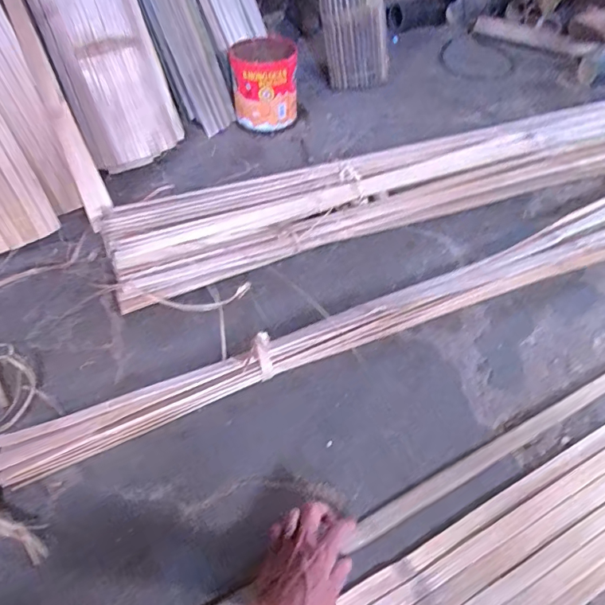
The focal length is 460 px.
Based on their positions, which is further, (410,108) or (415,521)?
(410,108)

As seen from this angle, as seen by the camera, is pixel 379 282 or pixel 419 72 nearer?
pixel 379 282

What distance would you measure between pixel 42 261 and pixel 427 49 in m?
1.202

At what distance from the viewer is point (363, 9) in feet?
3.593

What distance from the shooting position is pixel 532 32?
1422 mm

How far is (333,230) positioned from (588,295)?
441 millimetres

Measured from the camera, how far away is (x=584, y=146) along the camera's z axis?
95.4cm

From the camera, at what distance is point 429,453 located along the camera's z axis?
23.68 inches

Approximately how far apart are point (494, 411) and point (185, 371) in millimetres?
438

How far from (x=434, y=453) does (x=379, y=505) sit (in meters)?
0.101

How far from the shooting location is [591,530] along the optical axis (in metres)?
0.534

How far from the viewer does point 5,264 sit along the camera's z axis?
0.796 meters

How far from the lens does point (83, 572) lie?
0.513m

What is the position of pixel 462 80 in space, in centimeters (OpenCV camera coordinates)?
(43.0, -59.7, 124.4)

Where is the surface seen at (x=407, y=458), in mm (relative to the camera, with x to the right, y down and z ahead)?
(136, 202, 597)

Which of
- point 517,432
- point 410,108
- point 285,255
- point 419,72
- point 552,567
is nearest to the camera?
point 552,567

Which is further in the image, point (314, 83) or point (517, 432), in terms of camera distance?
point (314, 83)

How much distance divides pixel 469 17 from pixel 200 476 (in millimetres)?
1559

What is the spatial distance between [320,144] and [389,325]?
553 mm

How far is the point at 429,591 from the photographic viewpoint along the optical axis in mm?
500

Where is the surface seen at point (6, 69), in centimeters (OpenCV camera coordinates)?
(-63.3, -49.9, 98.9)

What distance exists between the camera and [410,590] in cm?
50.2

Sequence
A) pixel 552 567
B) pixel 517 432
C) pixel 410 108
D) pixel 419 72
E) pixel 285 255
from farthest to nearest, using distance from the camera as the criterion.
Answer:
pixel 419 72, pixel 410 108, pixel 285 255, pixel 517 432, pixel 552 567
